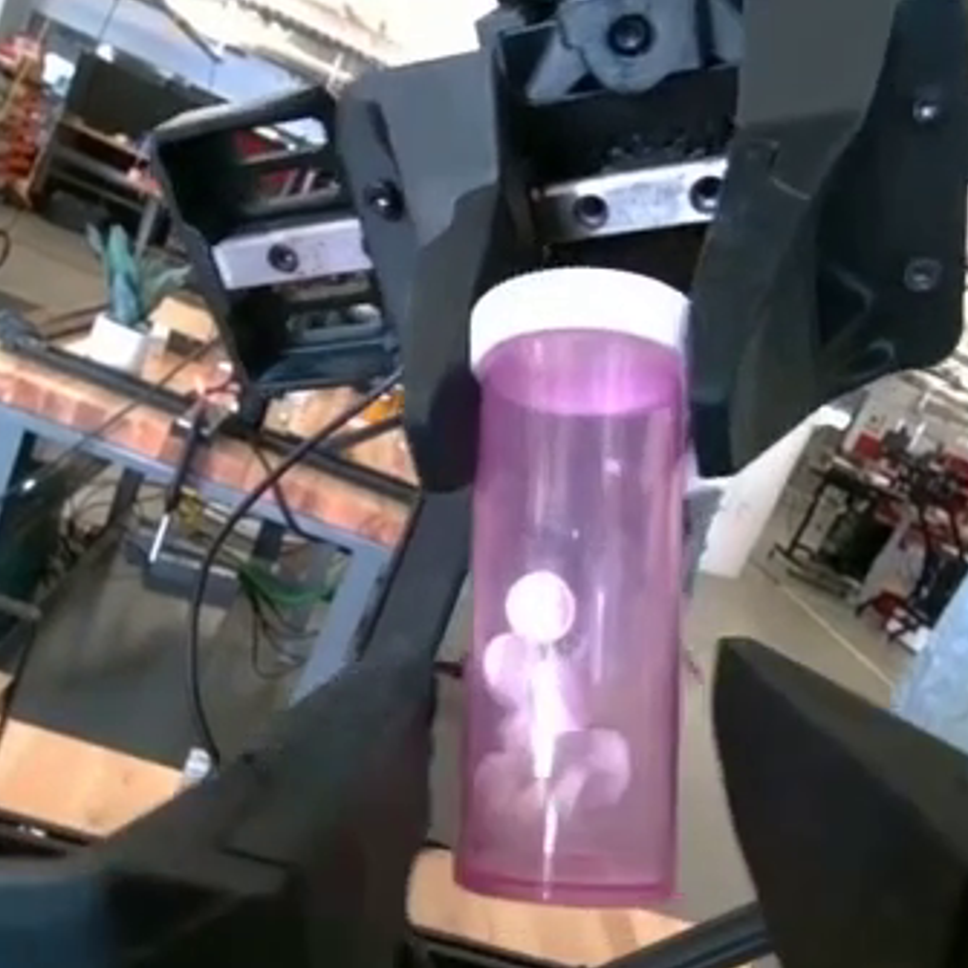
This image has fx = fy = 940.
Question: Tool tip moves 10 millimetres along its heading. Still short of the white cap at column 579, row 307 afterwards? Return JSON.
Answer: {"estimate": true}

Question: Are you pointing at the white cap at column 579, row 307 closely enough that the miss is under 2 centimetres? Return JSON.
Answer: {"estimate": false}

